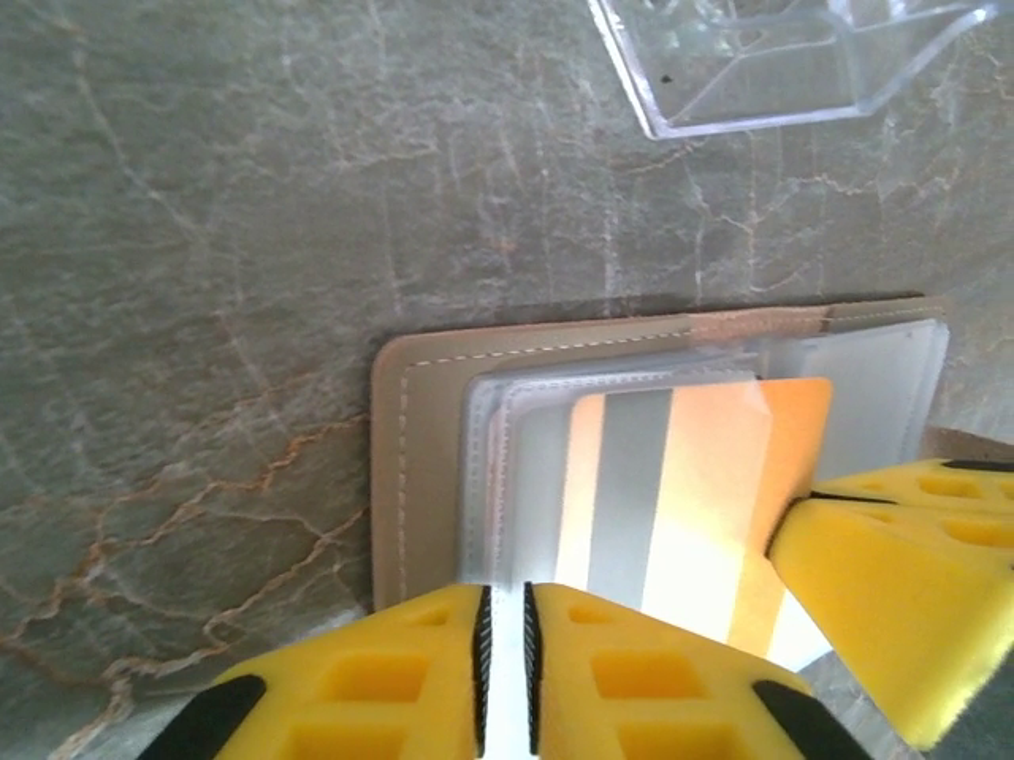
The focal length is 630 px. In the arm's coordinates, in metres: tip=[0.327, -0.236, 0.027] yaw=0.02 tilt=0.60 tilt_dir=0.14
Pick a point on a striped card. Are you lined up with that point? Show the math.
Striped card: pixel (696, 491)
Where the gripper would land if lowered straight down: (479, 583)
Error right in the picture ≈ 0.041 m
Error up in the picture ≈ 0.006 m
Picture right, in the arm's axes = (cos(yaw), sin(yaw)) = (cos(0.02), sin(0.02)) = (1.000, 0.020)
Picture up, in the arm's axes = (-sin(yaw), cos(yaw)) = (-0.020, 1.000)
Move = error right * picture right + error up * picture up = 0.041 * (1.000, 0.020) + 0.006 * (-0.020, 1.000) = (0.041, 0.007) m
New position = tip + move = (0.327, -0.236) + (0.041, 0.007) = (0.368, -0.229) m
Length of the move = sqrt(0.041^2 + 0.007^2) = 0.042 m
Lined up (within 0.02 m)? 0.042 >= 0.02, so no
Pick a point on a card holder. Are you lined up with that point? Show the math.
Card holder: pixel (415, 458)
Where the gripper would land if lowered straight down: (479, 583)
Error right in the picture ≈ -0.007 m
Error up in the picture ≈ 0.023 m
Picture right, in the arm's axes = (cos(yaw), sin(yaw)) = (cos(0.02), sin(0.02)) = (1.000, 0.020)
Picture up, in the arm's axes = (-sin(yaw), cos(yaw)) = (-0.020, 1.000)
Move = error right * picture right + error up * picture up = -0.007 * (1.000, 0.020) + 0.023 * (-0.020, 1.000) = (-0.007, 0.023) m
New position = tip + move = (0.327, -0.236) + (-0.007, 0.023) = (0.320, -0.213) m
Length of the move = sqrt((-0.007)^2 + 0.023^2) = 0.024 m
Lined up (within 0.02 m)? 0.024 >= 0.02, so no
